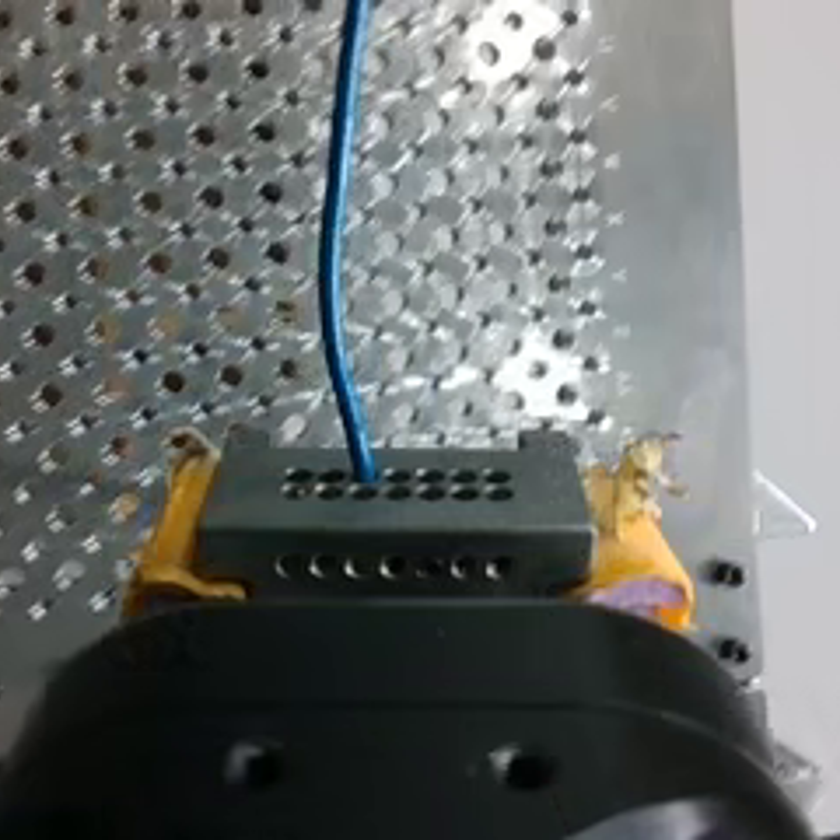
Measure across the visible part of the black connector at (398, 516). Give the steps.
Physical size ≈ 4.4 cm
Opposite edges: (201, 516), (589, 516)
Size in pixels = 589 − 201 = 388 px
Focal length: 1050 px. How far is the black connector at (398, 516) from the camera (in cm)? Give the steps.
Depth = focal length × physical size ÷ size in pixels = 1050 × 4.4 ÷ 388 = 11.9 cm
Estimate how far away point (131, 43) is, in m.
0.342
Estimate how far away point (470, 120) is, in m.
0.363
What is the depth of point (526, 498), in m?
0.121
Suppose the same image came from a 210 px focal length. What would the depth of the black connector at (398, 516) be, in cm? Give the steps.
Depth = focal length × physical size ÷ size in pixels = 210 × 4.4 ÷ 388 = 2.4 cm
